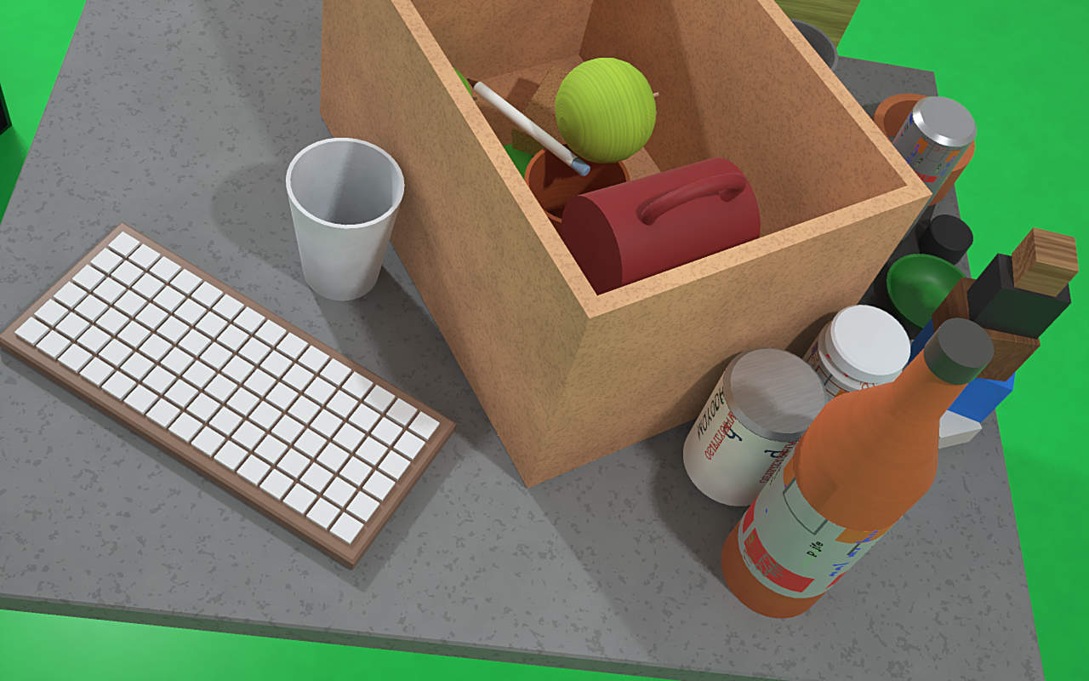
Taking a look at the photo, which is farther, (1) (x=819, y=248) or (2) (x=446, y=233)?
(2) (x=446, y=233)

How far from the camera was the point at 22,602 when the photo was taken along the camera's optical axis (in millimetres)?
763

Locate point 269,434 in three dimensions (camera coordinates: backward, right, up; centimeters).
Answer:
(-83.2, -19.1, -6.5)

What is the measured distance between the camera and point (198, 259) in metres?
0.916

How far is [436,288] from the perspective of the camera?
89.3 cm

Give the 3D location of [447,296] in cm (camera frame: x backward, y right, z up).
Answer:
(-87.5, -7.1, 3.2)

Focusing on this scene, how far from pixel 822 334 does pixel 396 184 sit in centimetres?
32.1

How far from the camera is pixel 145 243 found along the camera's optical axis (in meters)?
0.899

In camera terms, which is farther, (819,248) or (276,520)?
(276,520)

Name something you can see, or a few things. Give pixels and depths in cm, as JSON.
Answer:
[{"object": "cup", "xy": [343, 197], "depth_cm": 90.9}, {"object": "pen", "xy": [530, 128], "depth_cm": 86.7}]

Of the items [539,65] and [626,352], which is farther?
[539,65]

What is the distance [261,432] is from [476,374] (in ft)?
0.518

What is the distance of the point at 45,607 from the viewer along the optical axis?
0.769 meters

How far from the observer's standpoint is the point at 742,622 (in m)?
0.832

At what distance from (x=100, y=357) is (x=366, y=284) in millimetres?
197

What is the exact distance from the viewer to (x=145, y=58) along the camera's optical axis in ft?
3.333

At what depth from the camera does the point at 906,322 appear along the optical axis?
3.290 feet

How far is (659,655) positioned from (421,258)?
0.335 m
